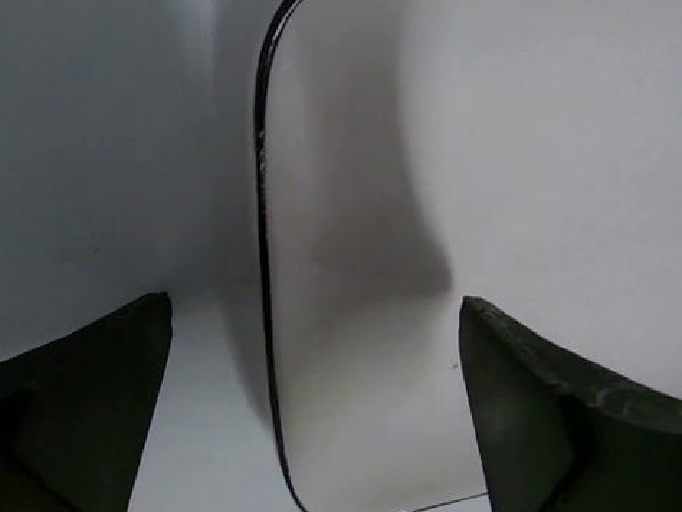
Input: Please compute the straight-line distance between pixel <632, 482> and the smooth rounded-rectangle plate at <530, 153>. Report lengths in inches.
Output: 4.3 in
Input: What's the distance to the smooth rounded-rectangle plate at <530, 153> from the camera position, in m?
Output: 0.155 m
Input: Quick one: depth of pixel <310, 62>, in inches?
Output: 5.0 in
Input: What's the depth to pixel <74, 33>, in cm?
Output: 11.2 cm
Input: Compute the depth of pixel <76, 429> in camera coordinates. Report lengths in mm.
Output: 97 mm
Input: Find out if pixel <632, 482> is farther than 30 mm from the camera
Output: yes
